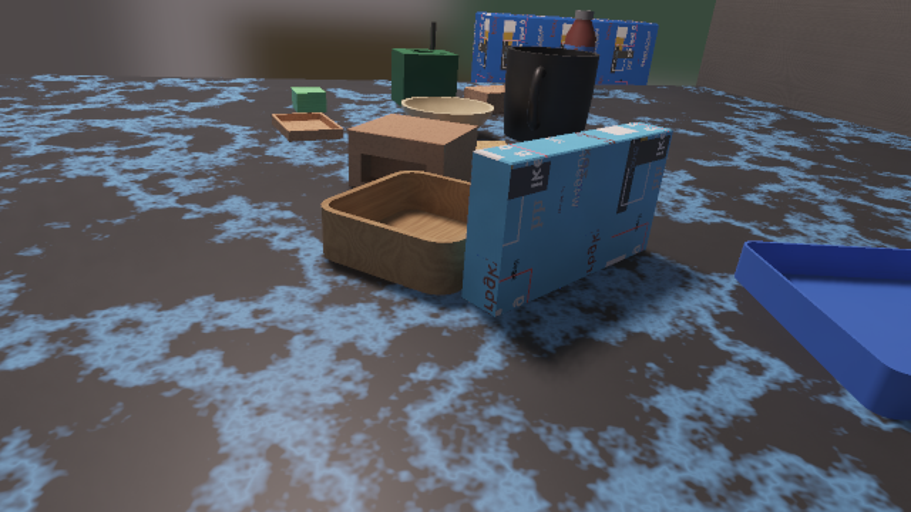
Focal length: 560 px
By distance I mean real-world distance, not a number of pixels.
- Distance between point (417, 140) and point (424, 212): 2 inches
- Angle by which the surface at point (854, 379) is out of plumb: 0 deg
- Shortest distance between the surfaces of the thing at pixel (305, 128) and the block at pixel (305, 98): 2 inches
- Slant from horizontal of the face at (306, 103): 90 deg
